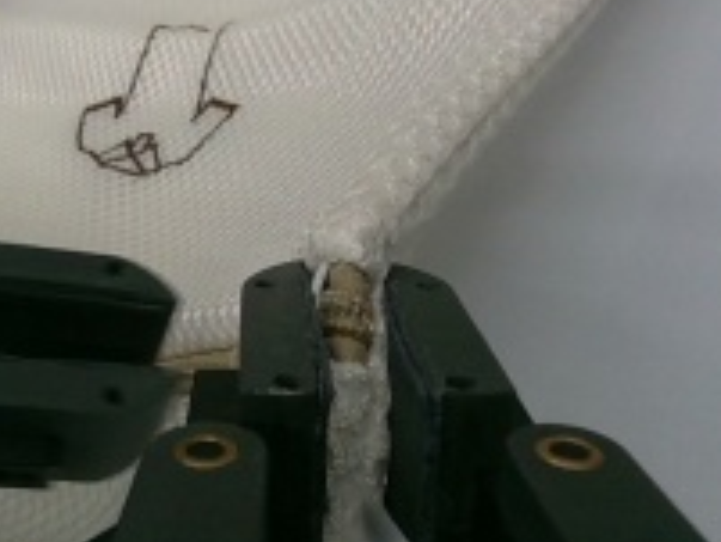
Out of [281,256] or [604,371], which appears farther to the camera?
[281,256]

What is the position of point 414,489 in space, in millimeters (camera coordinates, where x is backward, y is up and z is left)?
(-81, -23, -5)

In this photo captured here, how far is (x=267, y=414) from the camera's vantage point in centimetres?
7.3

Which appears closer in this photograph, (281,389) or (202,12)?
(281,389)

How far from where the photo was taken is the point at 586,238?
0.557ft

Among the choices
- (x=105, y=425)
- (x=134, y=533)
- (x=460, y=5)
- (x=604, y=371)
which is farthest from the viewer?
(x=460, y=5)

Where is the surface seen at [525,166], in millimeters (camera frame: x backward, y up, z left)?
(-186, 24, -37)

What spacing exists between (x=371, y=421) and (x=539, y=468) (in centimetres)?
2.9

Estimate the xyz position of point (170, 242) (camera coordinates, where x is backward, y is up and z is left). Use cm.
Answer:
(-20.4, 0.8, 5.1)

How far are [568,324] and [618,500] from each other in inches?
3.87

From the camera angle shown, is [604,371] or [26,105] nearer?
[604,371]

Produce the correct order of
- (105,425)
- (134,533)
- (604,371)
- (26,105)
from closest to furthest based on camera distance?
(134,533), (105,425), (604,371), (26,105)

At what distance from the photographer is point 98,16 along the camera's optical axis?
11.03 inches

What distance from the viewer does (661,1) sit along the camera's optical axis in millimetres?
206

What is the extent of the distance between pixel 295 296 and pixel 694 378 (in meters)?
0.090

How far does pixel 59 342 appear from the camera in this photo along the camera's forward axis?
0.413ft

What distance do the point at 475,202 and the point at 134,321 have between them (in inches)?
3.51

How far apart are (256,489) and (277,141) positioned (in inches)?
6.42

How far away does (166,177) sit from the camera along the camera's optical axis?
0.221 meters

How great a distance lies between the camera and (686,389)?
0.485ft

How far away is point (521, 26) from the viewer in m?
0.194

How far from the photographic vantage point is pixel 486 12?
8.26 inches

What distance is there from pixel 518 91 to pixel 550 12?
2.9 centimetres
